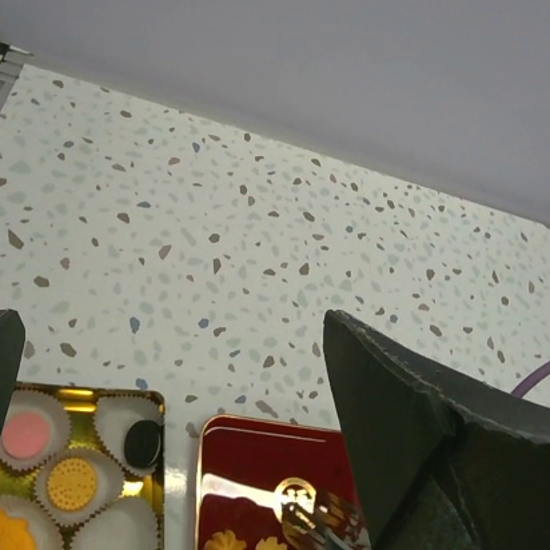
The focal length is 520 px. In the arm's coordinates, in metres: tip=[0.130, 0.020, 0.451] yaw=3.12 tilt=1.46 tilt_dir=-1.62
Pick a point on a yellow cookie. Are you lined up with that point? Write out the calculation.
Yellow cookie: pixel (71, 483)
Going straight down, the gripper lands at: (59, 512)
Error right in the picture ≈ 0.008 m
Error up in the picture ≈ 0.025 m
Picture right, in the arm's axes = (cos(yaw), sin(yaw)) = (cos(3.12), sin(3.12)) = (-1.000, 0.022)
Picture up, in the arm's axes = (-sin(yaw), cos(yaw)) = (-0.022, -1.000)
Move = error right × picture right + error up × picture up = 0.008 × (-1.000, 0.022) + 0.025 × (-0.022, -1.000) = (-0.009, -0.025) m
Target = tip + move = (0.130, 0.020) + (-0.009, -0.025) = (0.121, -0.005) m
Distance to move = √((-0.009)² + (-0.025)²) = 0.027 m
Lined up (within 0.02 m)? 0.027 ≥ 0.02, so no
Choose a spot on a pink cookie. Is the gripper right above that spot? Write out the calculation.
Pink cookie: pixel (26, 429)
Going straight down, the gripper lands at: (59, 512)
Error right in the picture ≈ -0.043 m
Error up in the picture ≈ 0.073 m
Picture right, in the arm's axes = (cos(yaw), sin(yaw)) = (cos(3.12), sin(3.12)) = (-1.000, 0.022)
Picture up, in the arm's axes = (-sin(yaw), cos(yaw)) = (-0.022, -1.000)
Move = error right × picture right + error up × picture up = -0.043 × (-1.000, 0.022) + 0.073 × (-0.022, -1.000) = (0.041, -0.074) m
Target = tip + move = (0.130, 0.020) + (0.041, -0.074) = (0.171, -0.054) m
Distance to move = √(0.041² + (-0.074)²) = 0.085 m
Lined up (within 0.02 m)? 0.085 ≥ 0.02, so no
